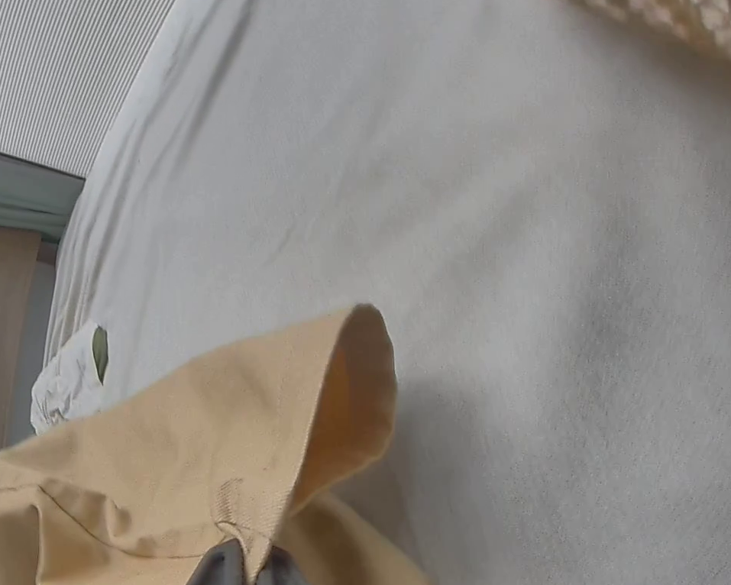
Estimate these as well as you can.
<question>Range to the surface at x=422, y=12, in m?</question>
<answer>0.199 m</answer>
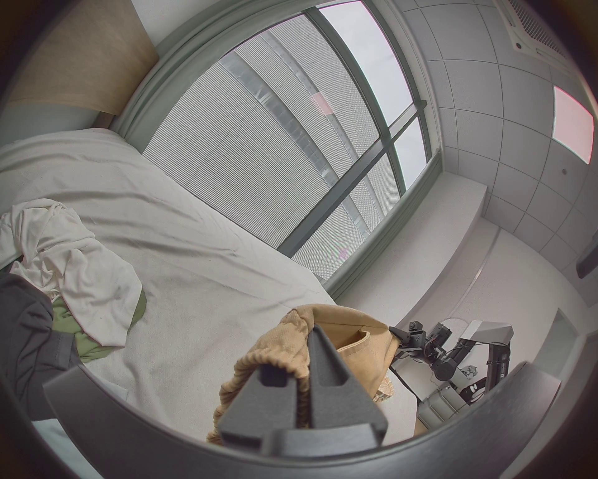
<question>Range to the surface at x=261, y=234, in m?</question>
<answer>1.381 m</answer>
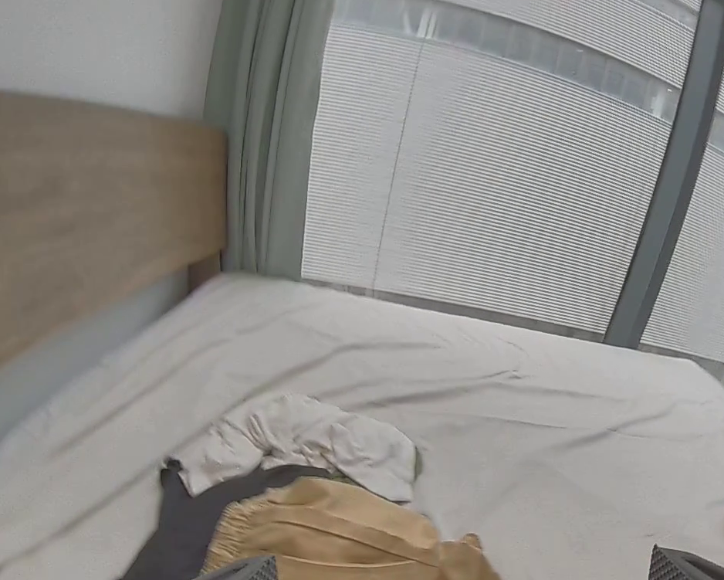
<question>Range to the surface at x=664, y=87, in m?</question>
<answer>1.252 m</answer>
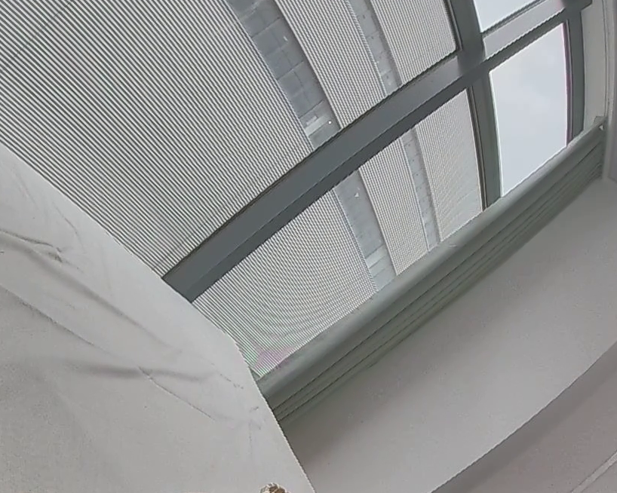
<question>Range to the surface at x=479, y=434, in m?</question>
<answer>1.803 m</answer>
